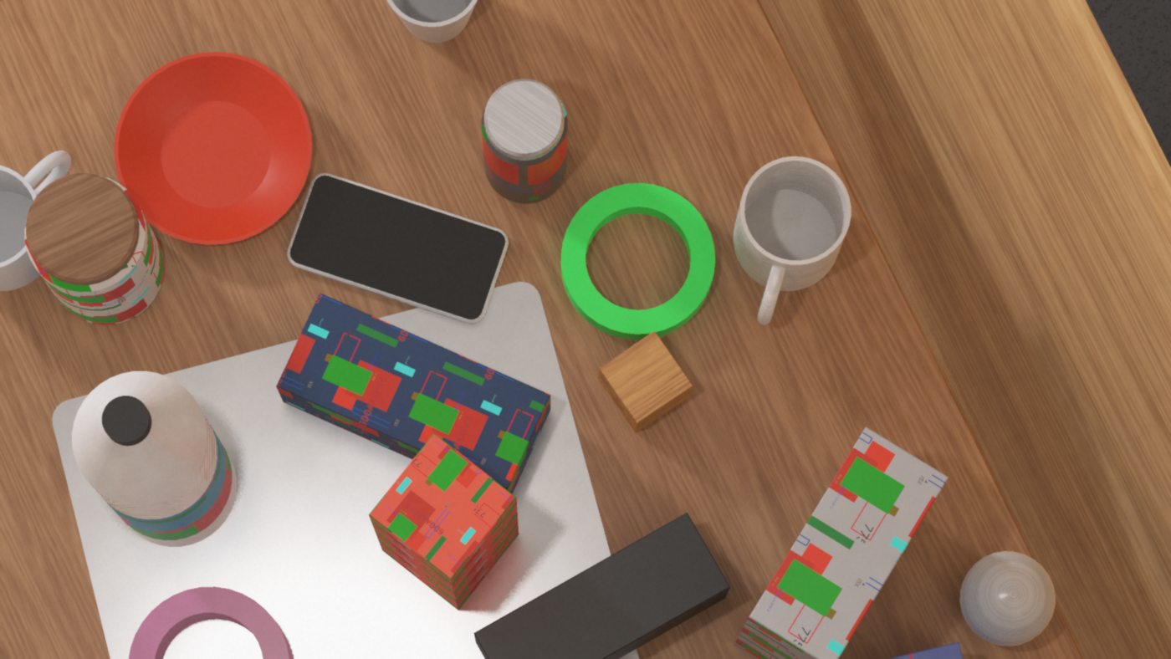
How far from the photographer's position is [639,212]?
2.607 m

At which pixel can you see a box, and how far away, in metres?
(446,521), 2.368 metres

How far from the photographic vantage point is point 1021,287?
8.526 ft

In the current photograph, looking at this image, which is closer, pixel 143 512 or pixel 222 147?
pixel 143 512

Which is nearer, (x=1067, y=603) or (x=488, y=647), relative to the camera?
(x=488, y=647)

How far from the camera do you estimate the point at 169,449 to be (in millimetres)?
2310

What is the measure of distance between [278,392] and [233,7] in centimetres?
30.0

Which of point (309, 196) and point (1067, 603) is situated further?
point (1067, 603)

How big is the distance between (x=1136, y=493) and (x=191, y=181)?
0.715 m

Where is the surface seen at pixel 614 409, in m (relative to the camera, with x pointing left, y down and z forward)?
(-0.021, 0.058, 2.587)

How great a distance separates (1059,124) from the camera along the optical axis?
7.468ft

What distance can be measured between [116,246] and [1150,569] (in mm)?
779

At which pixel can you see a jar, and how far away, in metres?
(524, 141), 2.470 metres

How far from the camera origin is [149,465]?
7.568ft

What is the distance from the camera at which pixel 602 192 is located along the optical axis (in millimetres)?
2591

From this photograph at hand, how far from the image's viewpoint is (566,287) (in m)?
2.583

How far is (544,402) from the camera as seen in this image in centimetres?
251.5

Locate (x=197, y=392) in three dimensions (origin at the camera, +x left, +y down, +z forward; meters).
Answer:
(0.279, 0.045, 2.586)

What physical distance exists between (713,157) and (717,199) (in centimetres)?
3.1
